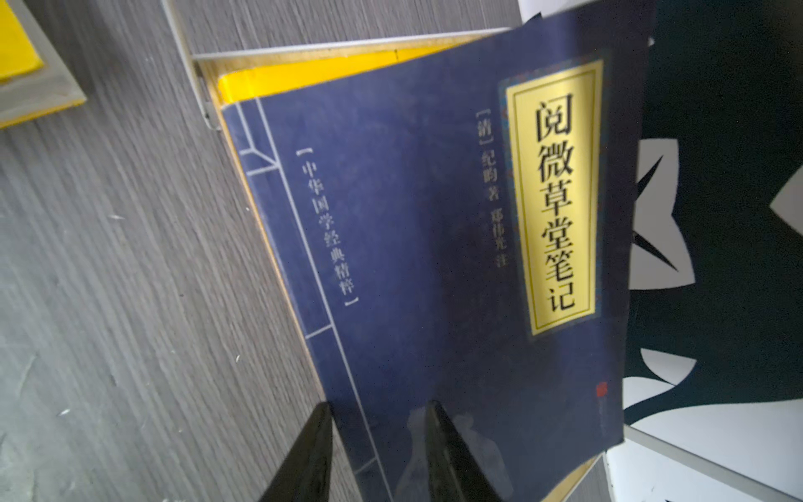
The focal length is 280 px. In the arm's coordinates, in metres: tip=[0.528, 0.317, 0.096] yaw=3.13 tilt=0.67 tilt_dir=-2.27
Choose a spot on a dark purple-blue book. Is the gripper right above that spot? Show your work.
Dark purple-blue book: at (441, 175)
Where the gripper would land: (380, 414)
Offset right in the image ≈ 0.017 m
Offset up in the image ≈ 0.074 m
Image right, in the arm's axes = (cos(yaw), sin(yaw)) = (cos(3.13), sin(3.13)) = (-1.000, 0.012)
Image up, in the arm's axes = (-sin(yaw), cos(yaw)) = (-0.012, -1.000)
Move = offset right * image right + offset up * image up = 0.017 * (-1.000, 0.012) + 0.074 * (-0.012, -1.000) = (-0.018, -0.074) m
Goal = tip + move = (0.528, 0.317) + (-0.018, -0.074) = (0.510, 0.243) m
Distance to move = sqrt((-0.018)^2 + (-0.074)^2) = 0.076 m
Lined up (within 0.02 m)? 0.076 >= 0.02, so no
